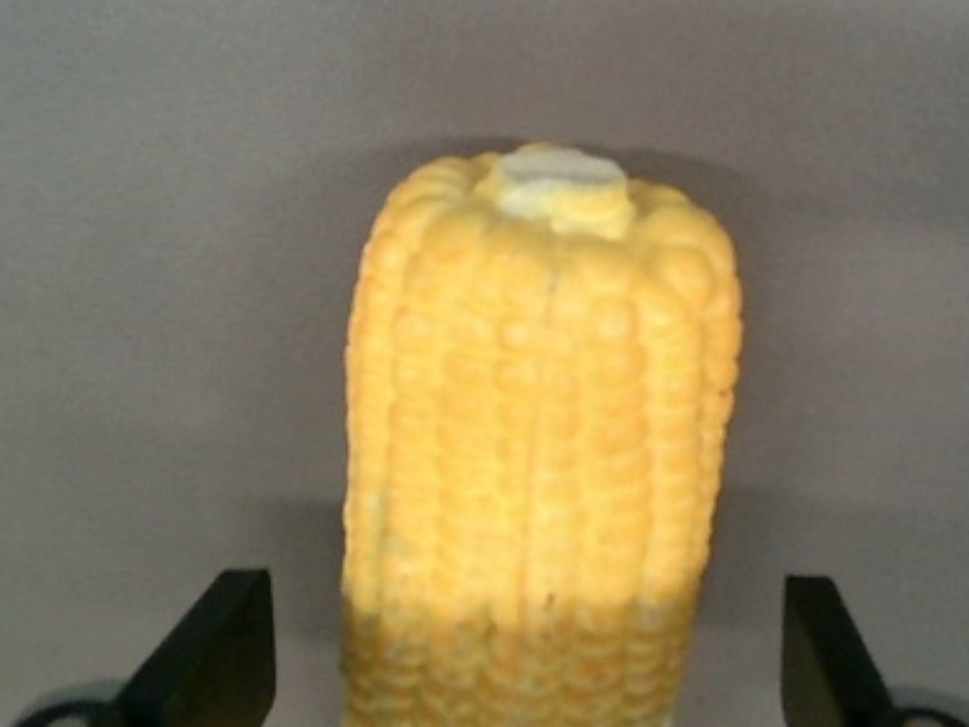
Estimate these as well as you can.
- what move, relative to the hand itself, reaches the corn @ [547, 295]
(Unit: cm)
- 0.4 centimeters right, 6.0 centimeters up and 4.4 centimeters back, gripper frame.
